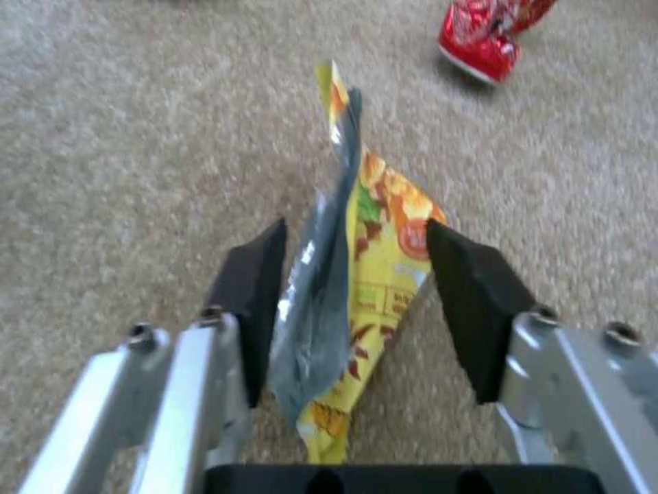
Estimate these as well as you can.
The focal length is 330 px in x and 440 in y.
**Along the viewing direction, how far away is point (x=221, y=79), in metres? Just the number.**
0.193

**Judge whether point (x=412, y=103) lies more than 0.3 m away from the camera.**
Nope

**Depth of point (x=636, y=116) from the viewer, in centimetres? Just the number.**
25.2

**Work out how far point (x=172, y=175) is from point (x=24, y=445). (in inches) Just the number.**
3.7

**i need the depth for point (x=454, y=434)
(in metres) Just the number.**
0.128

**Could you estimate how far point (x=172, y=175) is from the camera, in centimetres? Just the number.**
15.9

